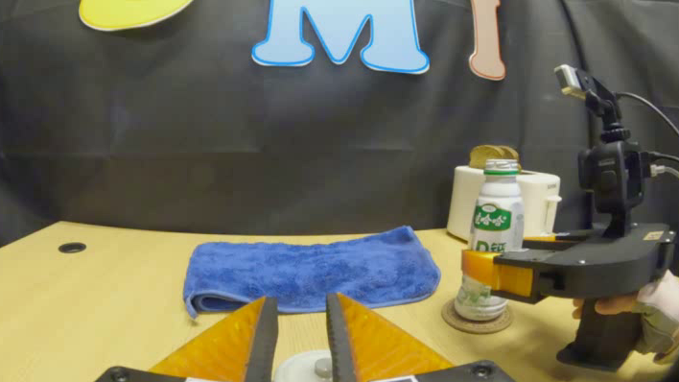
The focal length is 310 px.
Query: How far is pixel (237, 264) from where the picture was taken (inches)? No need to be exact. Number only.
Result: 14
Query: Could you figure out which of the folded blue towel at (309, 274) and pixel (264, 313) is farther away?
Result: folded blue towel at (309, 274)
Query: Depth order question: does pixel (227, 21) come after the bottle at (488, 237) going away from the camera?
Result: yes
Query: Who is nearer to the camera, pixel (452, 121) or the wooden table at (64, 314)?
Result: wooden table at (64, 314)
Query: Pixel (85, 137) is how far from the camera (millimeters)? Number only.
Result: 441
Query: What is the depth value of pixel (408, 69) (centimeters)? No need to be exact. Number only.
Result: 57
